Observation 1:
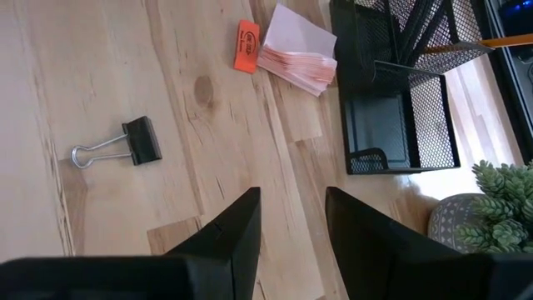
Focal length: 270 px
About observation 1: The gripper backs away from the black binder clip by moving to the right.
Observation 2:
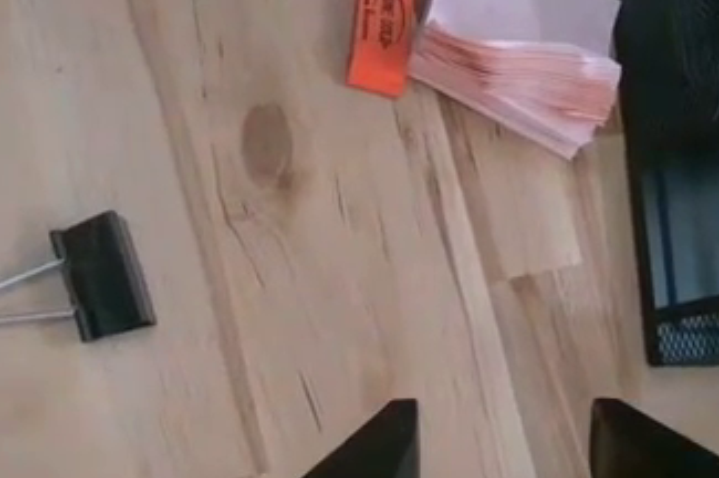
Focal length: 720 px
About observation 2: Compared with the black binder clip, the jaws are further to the right in the image.
